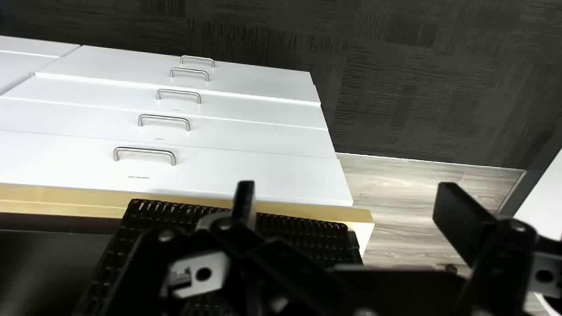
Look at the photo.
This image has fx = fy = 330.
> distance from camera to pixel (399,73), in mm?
1301 mm, roughly.
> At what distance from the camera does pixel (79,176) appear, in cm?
It's roughly 54.0 cm from the lens.
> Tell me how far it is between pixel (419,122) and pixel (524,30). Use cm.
Close to 48.0 cm.
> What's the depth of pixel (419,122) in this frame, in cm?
Roughly 142.1 cm from the viewpoint.
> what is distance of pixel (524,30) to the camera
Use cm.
About 122.3 cm.
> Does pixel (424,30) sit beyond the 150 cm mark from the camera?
no
